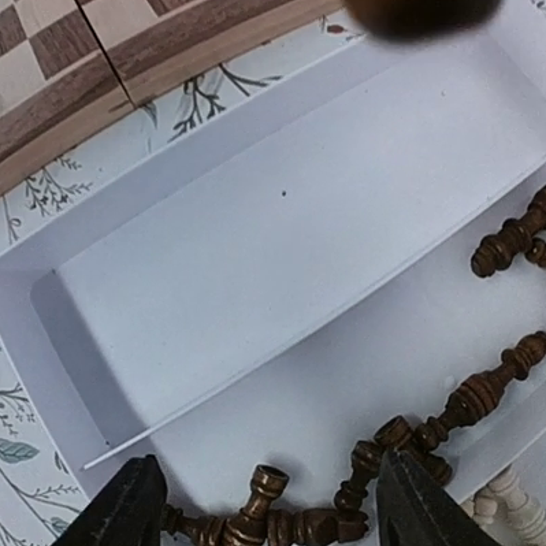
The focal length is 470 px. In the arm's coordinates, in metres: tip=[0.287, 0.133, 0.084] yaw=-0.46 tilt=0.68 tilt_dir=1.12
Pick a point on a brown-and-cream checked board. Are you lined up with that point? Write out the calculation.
Brown-and-cream checked board: pixel (58, 17)
Spot straight below the gripper: (270, 423)
Gap right in the image ≈ -0.094 m
Gap up in the image ≈ 0.177 m
Image right, in the arm's axes = (cos(yaw), sin(yaw)) = (cos(-0.46), sin(-0.46)) = (0.896, -0.444)
Image up, in the arm's axes = (-sin(yaw), cos(yaw)) = (0.444, 0.896)
Move = gap right × image right + gap up × image up = -0.094 × (0.896, -0.444) + 0.177 × (0.444, 0.896) = (-0.006, 0.200) m
Goal = tip + move = (0.287, 0.133) + (-0.006, 0.200) = (0.281, 0.333) m
Distance to move = √((-0.006)² + 0.200²) = 0.200 m
Lined up (within 0.02 m)? 0.200 ≥ 0.02, so no
